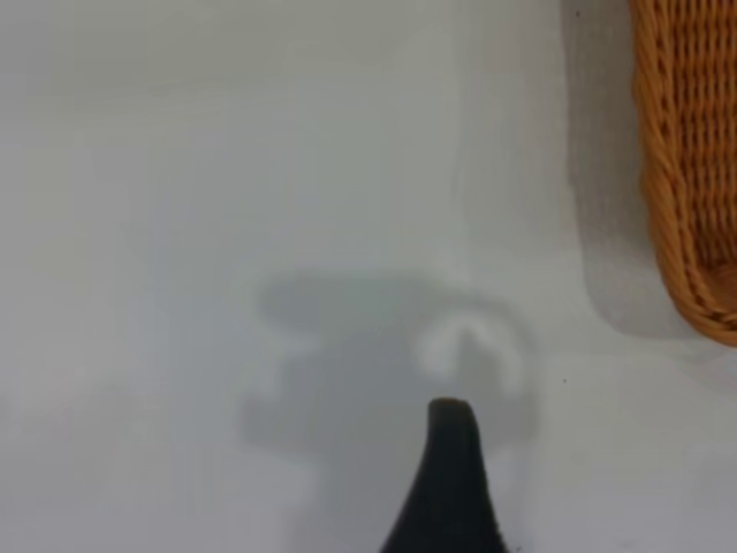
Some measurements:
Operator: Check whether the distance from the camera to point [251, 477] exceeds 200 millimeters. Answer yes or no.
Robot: yes
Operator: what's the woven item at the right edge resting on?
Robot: It's resting on a pale, whitish surface.
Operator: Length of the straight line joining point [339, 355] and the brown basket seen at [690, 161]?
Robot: 219 millimeters
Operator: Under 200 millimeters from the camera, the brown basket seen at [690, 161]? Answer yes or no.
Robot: no
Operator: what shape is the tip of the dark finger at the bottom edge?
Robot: It's narrow with a blunt, rounded end, and it widens toward the bottom of the frame.
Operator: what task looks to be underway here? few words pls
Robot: Unclear, maybe reaching over a table
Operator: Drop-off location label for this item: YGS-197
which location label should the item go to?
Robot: It should go to YGS-197.
